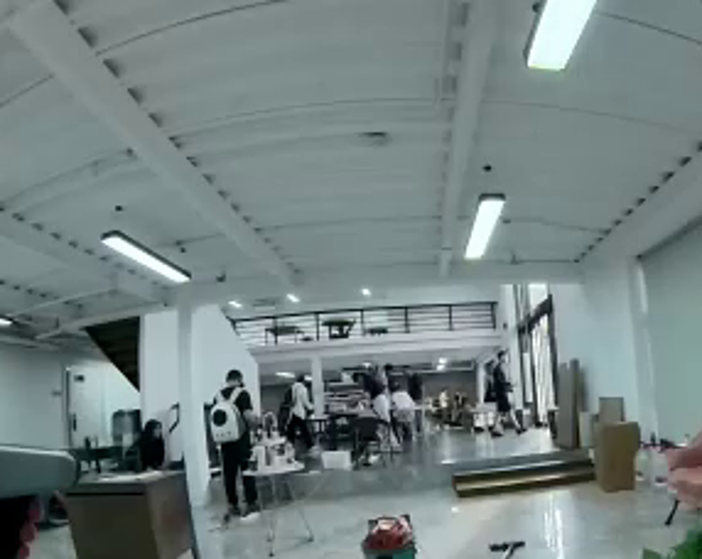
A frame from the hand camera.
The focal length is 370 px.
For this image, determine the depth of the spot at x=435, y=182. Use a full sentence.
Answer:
The distance between the lens and the spot at x=435, y=182 is 3114 mm.
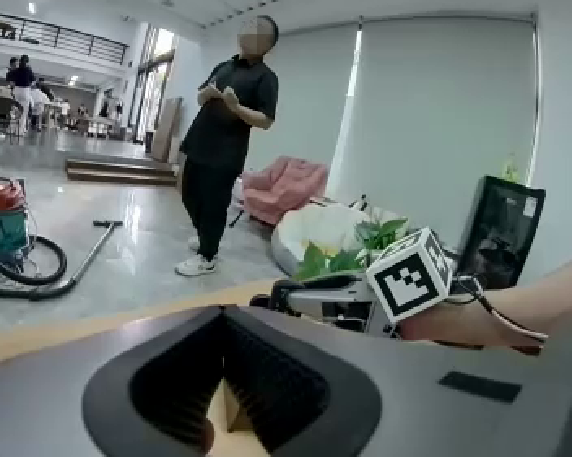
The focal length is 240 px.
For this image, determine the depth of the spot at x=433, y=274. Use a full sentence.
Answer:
The distance between the lens and the spot at x=433, y=274 is 251 mm.
